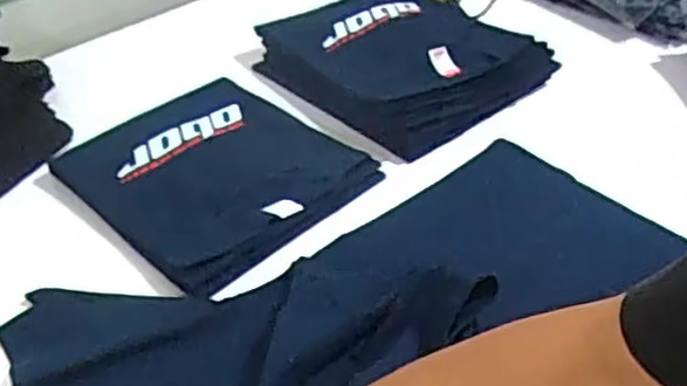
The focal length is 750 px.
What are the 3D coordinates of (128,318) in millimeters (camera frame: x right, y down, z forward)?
(-218, 127, 766)

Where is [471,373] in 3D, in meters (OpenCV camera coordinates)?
(0.073, 0.103, 0.429)

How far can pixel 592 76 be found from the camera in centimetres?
117.3

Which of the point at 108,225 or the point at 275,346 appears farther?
the point at 108,225

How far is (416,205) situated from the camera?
924 millimetres

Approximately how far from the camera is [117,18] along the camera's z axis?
156.3 centimetres

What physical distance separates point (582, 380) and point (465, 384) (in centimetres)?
6.5

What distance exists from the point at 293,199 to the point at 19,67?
0.53 m

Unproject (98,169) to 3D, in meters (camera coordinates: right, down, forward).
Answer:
(-0.311, -0.031, 0.963)

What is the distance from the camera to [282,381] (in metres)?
0.71

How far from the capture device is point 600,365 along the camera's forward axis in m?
0.40

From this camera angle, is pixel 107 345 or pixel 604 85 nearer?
pixel 107 345

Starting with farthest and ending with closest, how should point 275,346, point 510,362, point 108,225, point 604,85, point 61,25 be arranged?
point 61,25, point 604,85, point 108,225, point 275,346, point 510,362

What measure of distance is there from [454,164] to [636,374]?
0.62 metres

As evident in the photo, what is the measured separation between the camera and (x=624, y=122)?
123.6 cm

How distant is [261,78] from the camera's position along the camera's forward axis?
115.7 cm

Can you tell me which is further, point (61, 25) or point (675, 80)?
point (61, 25)

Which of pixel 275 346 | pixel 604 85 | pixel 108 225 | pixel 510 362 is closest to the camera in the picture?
pixel 510 362

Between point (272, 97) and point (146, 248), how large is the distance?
352 mm

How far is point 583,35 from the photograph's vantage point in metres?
1.17

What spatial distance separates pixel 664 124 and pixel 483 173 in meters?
0.47

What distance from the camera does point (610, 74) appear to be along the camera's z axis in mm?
1191

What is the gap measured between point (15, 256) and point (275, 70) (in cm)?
48.2
